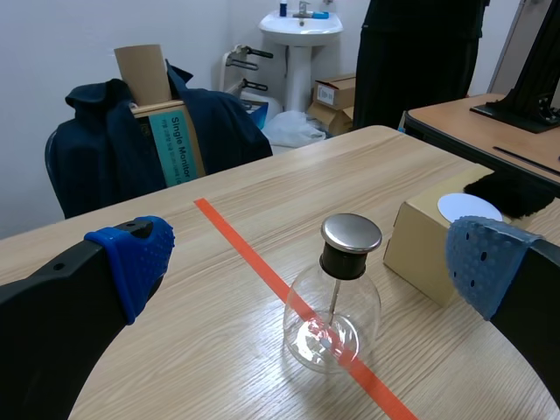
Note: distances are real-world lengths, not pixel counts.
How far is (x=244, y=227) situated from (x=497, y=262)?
0.44 meters

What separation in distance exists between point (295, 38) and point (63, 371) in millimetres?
2452

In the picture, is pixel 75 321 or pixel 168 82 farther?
pixel 168 82

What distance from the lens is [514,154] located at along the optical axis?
736mm

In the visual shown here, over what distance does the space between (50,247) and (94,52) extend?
1381 mm

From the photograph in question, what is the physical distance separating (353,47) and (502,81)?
1.02 meters

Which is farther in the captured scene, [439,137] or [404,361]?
[439,137]

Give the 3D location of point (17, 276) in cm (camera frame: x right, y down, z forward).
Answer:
(-32.8, 7.4, 42.1)

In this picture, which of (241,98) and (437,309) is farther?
(241,98)

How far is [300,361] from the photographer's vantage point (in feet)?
1.11

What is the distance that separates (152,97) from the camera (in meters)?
0.61

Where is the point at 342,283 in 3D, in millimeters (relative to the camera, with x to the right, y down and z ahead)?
(51, 57, 293)

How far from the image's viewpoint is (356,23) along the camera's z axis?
242.9 centimetres

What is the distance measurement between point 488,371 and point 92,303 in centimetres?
39.6

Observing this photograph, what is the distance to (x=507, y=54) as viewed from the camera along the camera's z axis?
2113 millimetres

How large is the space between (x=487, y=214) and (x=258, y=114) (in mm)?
2123

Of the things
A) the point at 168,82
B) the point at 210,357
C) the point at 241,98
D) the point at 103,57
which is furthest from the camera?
the point at 241,98

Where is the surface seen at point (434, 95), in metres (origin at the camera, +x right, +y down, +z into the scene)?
(0.547, -0.439, 1.233)

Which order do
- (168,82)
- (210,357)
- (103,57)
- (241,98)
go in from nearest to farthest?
(210,357)
(168,82)
(103,57)
(241,98)

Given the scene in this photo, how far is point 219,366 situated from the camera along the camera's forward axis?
34.0cm

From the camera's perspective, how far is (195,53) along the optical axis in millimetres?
1989

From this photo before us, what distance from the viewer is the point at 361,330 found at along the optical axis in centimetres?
31.2

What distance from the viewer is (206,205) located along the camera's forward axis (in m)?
0.55
